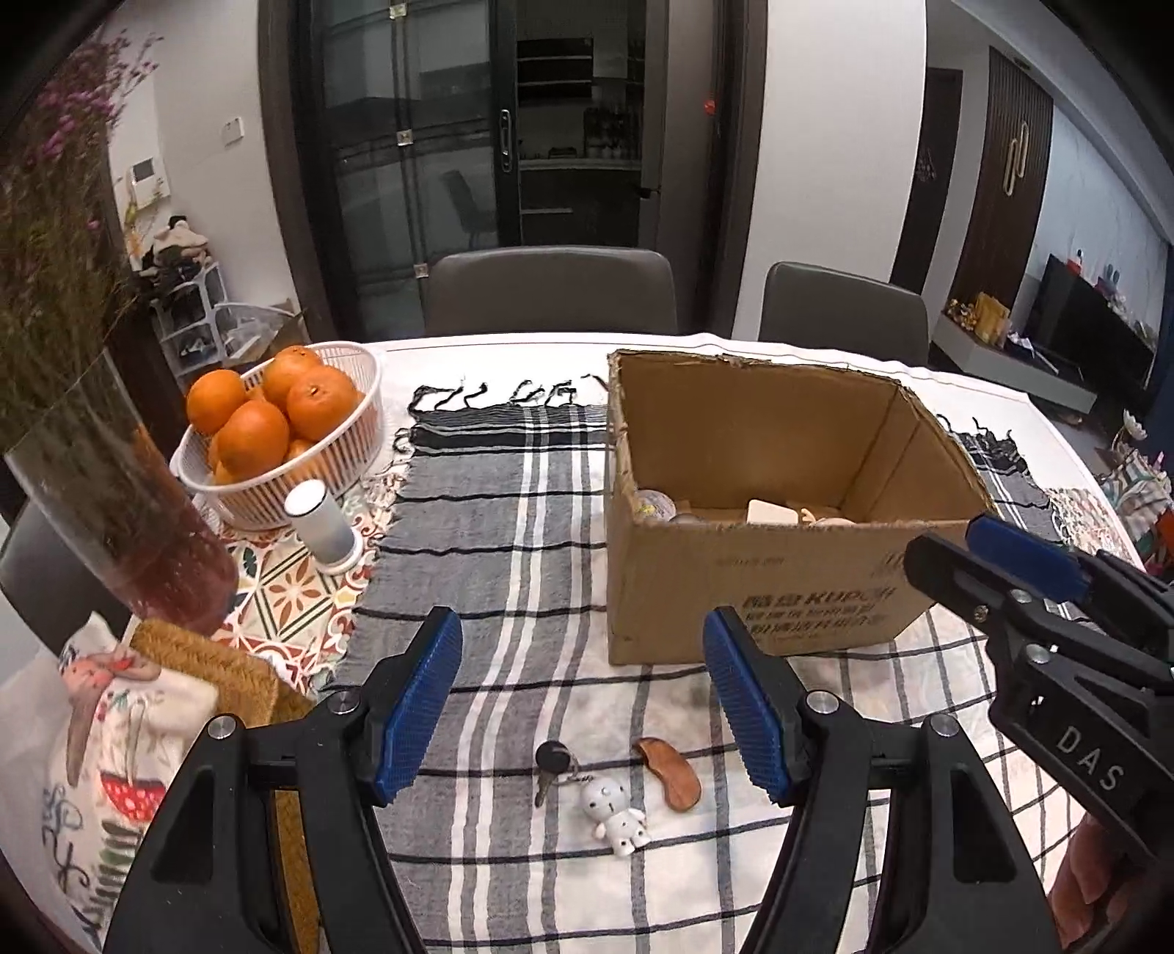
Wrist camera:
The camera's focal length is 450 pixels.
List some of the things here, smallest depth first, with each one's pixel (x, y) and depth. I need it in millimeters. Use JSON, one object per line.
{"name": "white figurine keychain", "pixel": [604, 800], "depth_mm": 207}
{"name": "orange fruit", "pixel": [254, 440], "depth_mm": 298}
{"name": "cardboard box", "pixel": [694, 439], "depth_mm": 325}
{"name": "orange fruit", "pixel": [321, 399], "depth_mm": 335}
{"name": "orange fruit", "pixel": [312, 469], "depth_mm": 348}
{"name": "orange fruit", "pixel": [213, 398], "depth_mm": 354}
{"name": "orange fruit", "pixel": [293, 362], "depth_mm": 358}
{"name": "white plastic basket", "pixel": [343, 456], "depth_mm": 375}
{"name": "plaid tablecloth", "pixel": [500, 522], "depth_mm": 376}
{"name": "dark gray chair", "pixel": [524, 289], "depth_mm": 606}
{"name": "dark gray chair", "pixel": [806, 306], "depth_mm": 631}
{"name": "dark gray chair", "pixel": [475, 221], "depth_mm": 1274}

